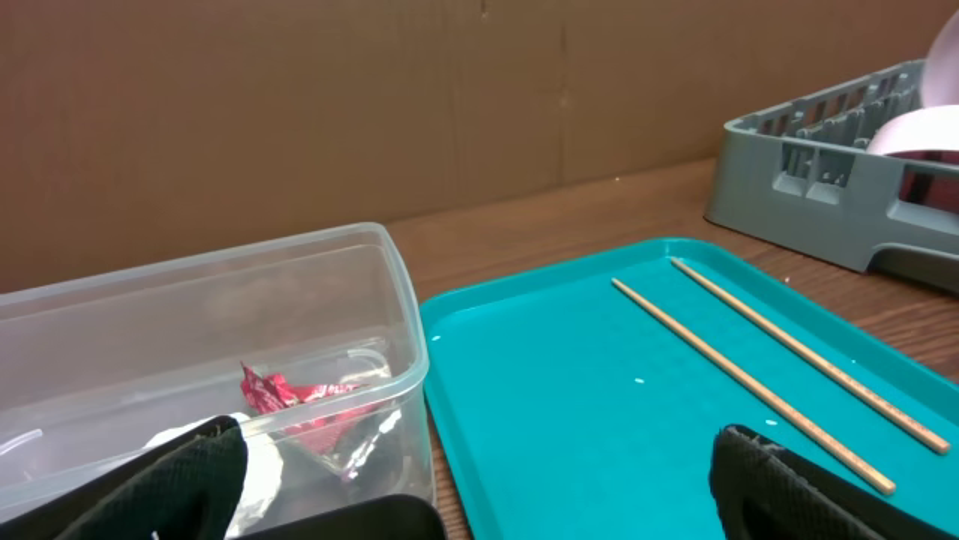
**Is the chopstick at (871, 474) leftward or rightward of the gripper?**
From what I can see, right.

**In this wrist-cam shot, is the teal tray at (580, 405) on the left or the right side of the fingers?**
Right for the teal tray at (580, 405).

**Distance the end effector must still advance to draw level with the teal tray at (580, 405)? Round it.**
Around 18 cm forward.

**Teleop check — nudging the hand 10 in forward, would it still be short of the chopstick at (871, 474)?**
Nope

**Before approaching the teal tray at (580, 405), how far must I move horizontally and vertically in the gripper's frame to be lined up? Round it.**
Move the gripper 7 cm right and 15 cm down.

